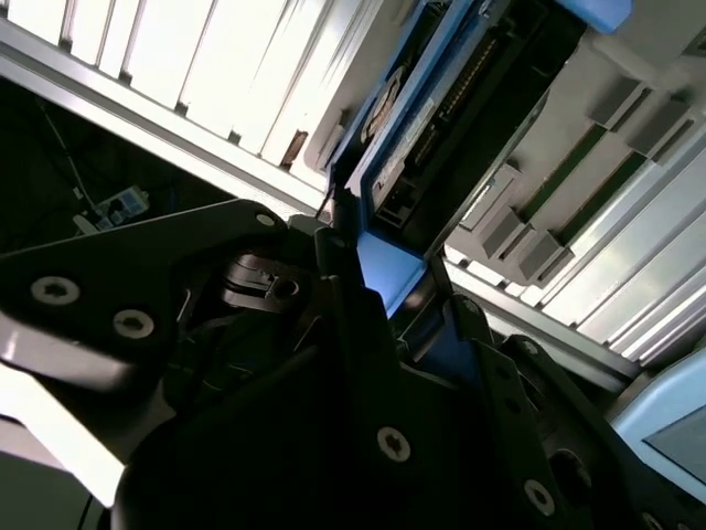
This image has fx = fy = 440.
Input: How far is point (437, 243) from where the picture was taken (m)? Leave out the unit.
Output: 0.135
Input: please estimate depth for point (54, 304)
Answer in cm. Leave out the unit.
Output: 6.3
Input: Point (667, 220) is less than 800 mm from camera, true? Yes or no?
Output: yes
